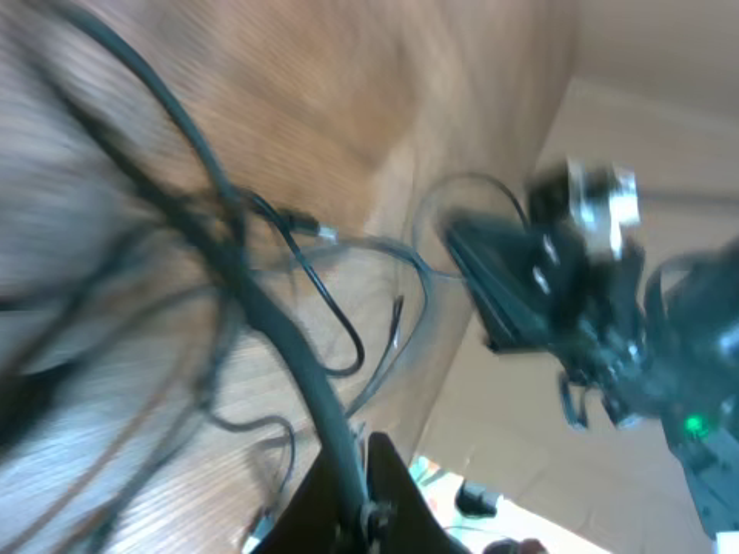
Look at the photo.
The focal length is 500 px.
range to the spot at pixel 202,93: 6 inches
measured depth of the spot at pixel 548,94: 29 inches
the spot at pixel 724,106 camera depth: 32 inches
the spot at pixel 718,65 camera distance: 28 inches
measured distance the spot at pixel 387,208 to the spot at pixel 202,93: 8 inches
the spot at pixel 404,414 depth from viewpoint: 28 inches
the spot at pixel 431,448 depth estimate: 40 inches
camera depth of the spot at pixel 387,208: 14 inches
